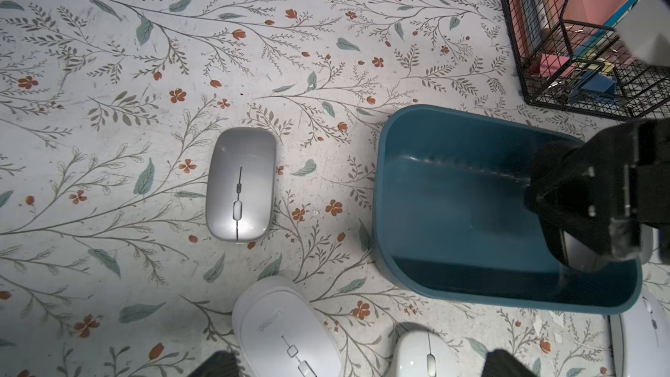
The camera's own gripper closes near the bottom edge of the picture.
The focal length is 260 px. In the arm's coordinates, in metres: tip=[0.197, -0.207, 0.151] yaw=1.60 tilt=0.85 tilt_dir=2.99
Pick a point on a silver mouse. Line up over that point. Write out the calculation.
Silver mouse: pixel (244, 157)
Spot straight below the gripper: (326, 341)
Offset right in the image ≈ -0.080 m
Offset up in the image ≈ 0.144 m
Image right, in the arm's axes = (cos(yaw), sin(yaw)) = (cos(1.60), sin(1.60)) = (-0.029, 1.000)
Image up, in the arm's axes = (-sin(yaw), cos(yaw)) = (-1.000, -0.029)
Move = offset right · image right + offset up · image up = -0.080 · (-0.029, 1.000) + 0.144 · (-1.000, -0.029) = (-0.142, -0.084) m
New position = tip + move = (0.197, -0.207) + (-0.142, -0.084) = (0.055, -0.291) m
Length of the move = √((-0.142)² + (-0.084)²) = 0.165 m
Already lined up (within 0.02 m)? 0.165 ≥ 0.02, so no
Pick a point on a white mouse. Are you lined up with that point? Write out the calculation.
White mouse: pixel (642, 336)
Spot straight below the gripper: (326, 341)
Offset right in the image ≈ 0.307 m
Offset up in the image ≈ 0.000 m
Image right, in the arm's axes = (cos(yaw), sin(yaw)) = (cos(1.60), sin(1.60)) = (-0.029, 1.000)
Image up, in the arm's axes = (-sin(yaw), cos(yaw)) = (-1.000, -0.029)
Move = offset right · image right + offset up · image up = 0.307 · (-0.029, 1.000) + 0.000 · (-1.000, -0.029) = (-0.009, 0.307) m
New position = tip + move = (0.197, -0.207) + (-0.009, 0.307) = (0.188, 0.100) m
Length of the move = √((-0.009)² + 0.307²) = 0.307 m
Lined up (within 0.02 m)? 0.307 ≥ 0.02, so no
